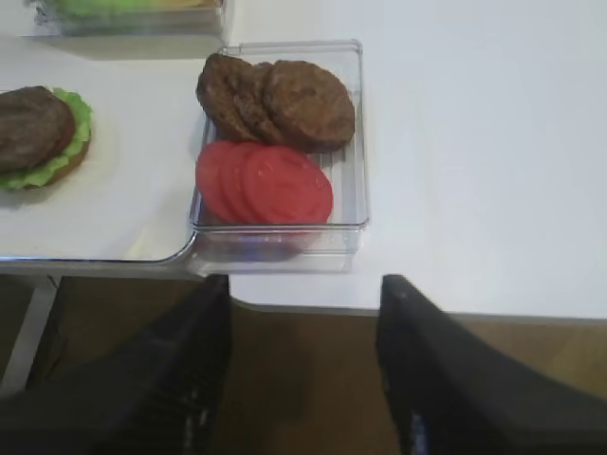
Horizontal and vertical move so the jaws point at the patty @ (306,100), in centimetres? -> right: 0.3 and up: 1.2
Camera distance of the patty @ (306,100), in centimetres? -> 40.2
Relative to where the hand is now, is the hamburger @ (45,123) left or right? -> left
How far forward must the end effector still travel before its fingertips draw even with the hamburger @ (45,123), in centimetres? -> 29.7
